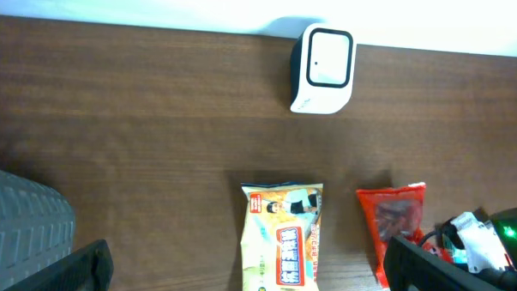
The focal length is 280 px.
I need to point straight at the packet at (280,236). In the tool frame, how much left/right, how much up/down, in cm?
right 4.5 cm; down 22.2 cm

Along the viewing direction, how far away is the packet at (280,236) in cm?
42.0 cm

